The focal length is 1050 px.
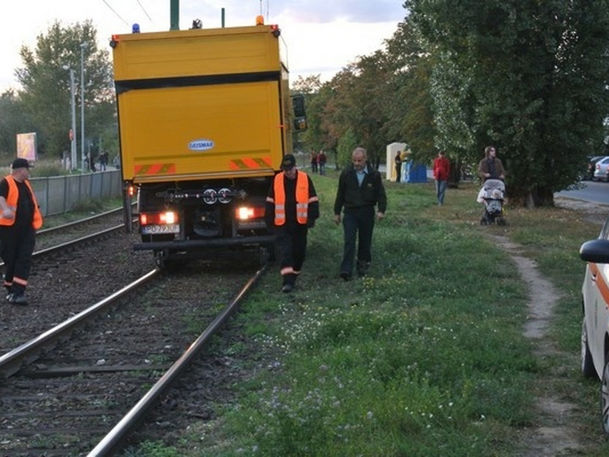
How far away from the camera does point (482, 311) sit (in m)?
11.2

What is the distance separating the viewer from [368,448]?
6.02m

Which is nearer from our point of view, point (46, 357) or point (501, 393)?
point (501, 393)

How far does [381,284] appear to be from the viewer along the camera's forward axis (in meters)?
13.4

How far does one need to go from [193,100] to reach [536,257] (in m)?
5.94

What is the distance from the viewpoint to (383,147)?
62.0 meters

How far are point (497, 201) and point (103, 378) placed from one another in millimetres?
15253

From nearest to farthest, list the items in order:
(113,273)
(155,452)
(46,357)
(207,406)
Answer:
(155,452) → (207,406) → (46,357) → (113,273)

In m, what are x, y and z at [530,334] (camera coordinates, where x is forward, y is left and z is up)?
(10.12, -2.16, -1.02)

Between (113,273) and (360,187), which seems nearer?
(360,187)

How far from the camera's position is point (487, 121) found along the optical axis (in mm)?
27283

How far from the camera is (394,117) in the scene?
168ft

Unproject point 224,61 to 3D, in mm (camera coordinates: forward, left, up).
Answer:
(15200, 1151, 2404)

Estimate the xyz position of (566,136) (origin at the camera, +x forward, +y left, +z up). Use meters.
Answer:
(26.74, -6.64, 2.32)

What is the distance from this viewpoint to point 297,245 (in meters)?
13.7

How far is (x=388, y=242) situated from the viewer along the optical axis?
1819cm

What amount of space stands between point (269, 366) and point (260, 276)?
648 cm

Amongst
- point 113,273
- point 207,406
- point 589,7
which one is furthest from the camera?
point 589,7

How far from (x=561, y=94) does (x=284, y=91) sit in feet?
42.8

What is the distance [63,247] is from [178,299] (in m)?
7.12

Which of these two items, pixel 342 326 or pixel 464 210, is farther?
pixel 464 210

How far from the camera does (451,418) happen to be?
21.9 ft

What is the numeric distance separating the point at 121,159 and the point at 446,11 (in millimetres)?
13455
